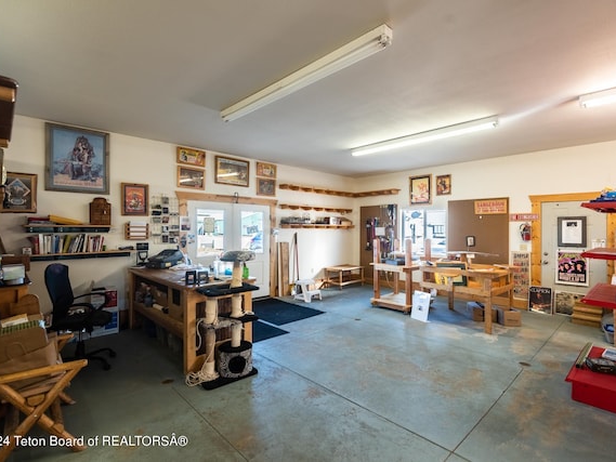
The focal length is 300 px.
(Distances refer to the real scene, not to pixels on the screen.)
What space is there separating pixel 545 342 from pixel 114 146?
266 inches

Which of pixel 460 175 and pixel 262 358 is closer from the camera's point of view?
pixel 262 358

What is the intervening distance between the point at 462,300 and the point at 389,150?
3604 mm

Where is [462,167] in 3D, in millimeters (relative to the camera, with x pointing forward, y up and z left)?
(6481, 1375, -3341)

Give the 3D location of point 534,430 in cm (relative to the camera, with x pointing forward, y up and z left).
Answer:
(227, -151, -172)

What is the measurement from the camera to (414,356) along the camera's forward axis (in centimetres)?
358

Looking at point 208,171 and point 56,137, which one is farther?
point 208,171

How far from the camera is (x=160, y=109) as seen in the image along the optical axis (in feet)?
12.4

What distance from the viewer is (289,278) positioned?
7.01m

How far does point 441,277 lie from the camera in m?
5.00

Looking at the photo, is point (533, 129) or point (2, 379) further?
point (533, 129)

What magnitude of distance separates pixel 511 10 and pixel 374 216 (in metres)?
6.22

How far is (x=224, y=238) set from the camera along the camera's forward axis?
5941 millimetres

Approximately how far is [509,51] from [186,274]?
3587 millimetres

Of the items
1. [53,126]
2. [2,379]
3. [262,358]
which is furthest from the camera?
[53,126]

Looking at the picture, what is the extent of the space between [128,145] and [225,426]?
4.36m

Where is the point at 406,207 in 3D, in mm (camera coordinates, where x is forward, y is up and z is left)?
(7432, 584, -2428)

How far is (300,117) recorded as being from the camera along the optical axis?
3.99 metres

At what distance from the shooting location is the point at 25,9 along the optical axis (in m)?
2.08

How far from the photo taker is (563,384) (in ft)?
9.54

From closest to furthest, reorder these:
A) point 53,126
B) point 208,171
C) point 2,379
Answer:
point 2,379, point 53,126, point 208,171

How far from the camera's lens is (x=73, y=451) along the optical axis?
2.14m

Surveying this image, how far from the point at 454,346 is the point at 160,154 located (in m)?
5.30
